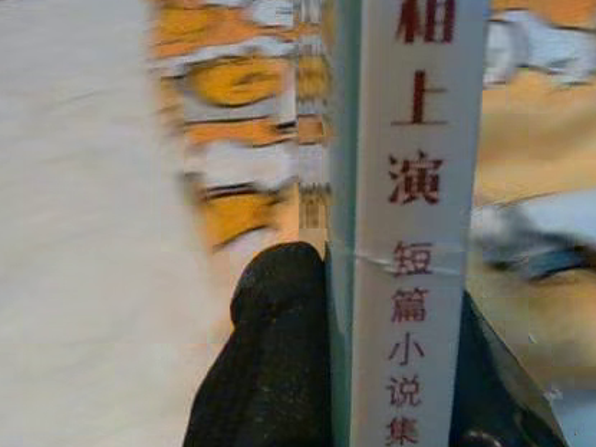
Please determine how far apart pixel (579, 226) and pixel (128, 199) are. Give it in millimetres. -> 349
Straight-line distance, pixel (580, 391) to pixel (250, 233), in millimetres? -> 222
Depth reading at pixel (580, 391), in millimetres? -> 293
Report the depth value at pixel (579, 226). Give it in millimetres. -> 287
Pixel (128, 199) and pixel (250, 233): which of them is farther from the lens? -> pixel (128, 199)
